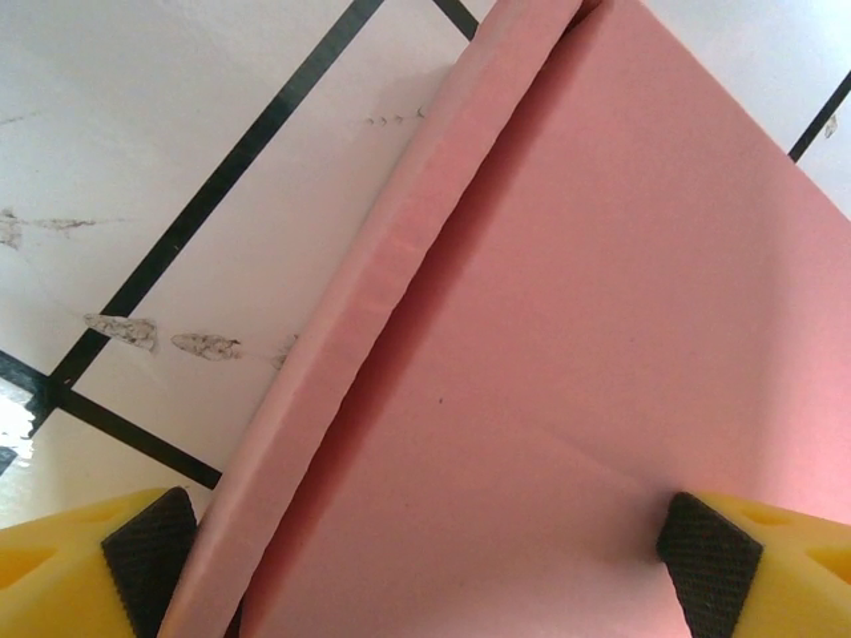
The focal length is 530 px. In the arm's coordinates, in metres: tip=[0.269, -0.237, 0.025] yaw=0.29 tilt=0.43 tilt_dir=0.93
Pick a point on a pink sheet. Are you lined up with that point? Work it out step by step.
Pink sheet: at (480, 419)
Going straight down, the gripper lands at: (430, 513)
Offset right in the image ≈ 0.003 m
Offset up in the image ≈ 0.023 m
Image right, in the arm's axes = (cos(yaw), sin(yaw)) = (cos(0.29), sin(0.29)) = (0.958, 0.286)
Image up, in the arm's axes = (-sin(yaw), cos(yaw)) = (-0.286, 0.958)
Move = offset right × image right + offset up × image up = 0.003 × (0.958, 0.286) + 0.023 × (-0.286, 0.958) = (-0.004, 0.023) m
New position = tip + move = (0.269, -0.237) + (-0.004, 0.023) = (0.265, -0.214) m
Distance to move = √((-0.004)² + 0.023²) = 0.023 m
Lined up (within 0.02 m)? 0.023 ≥ 0.02, so no
